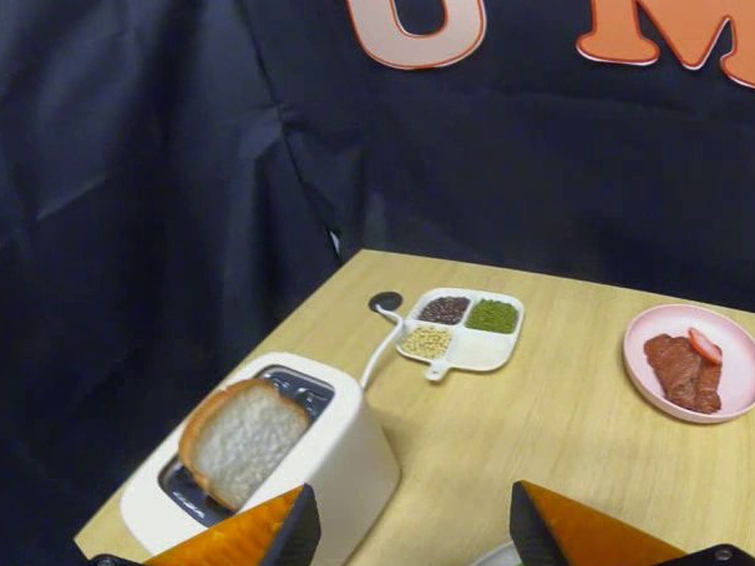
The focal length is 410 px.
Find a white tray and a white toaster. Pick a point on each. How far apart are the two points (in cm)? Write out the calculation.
White tray: at (484, 348), depth ~ 51.3 cm
White toaster: at (339, 460), depth ~ 26.7 cm
Offset in the image plane ~ 15.8 cm
Depth offset = 51.3 - 26.7 = 24.6 cm
Distance = sqrt(offset in the image plane**2 + depth offset**2) = sqrt(15.8**2 + 24.6**2) = 29.2 cm
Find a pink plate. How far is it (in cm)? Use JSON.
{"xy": [667, 319], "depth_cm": 49.3}
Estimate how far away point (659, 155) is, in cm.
49.0
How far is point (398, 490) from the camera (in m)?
0.386
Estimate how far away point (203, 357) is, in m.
0.923
